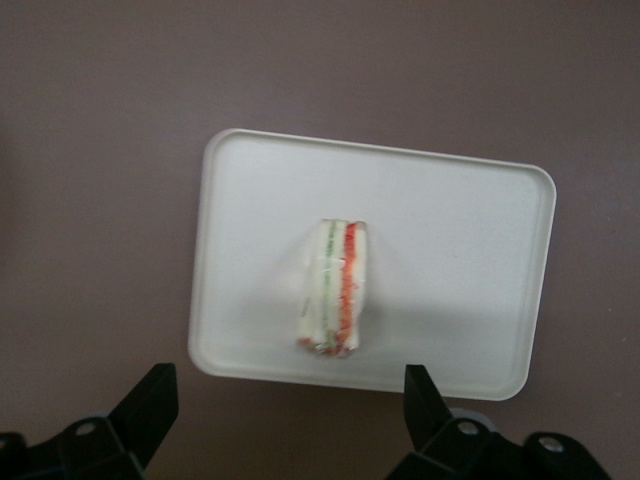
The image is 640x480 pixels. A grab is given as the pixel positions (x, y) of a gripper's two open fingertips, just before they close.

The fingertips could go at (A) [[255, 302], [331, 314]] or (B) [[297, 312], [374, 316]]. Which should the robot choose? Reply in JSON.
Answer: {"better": "B", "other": "finger_hits_object"}

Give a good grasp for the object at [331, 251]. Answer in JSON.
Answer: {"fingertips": [[300, 298], [374, 314]]}

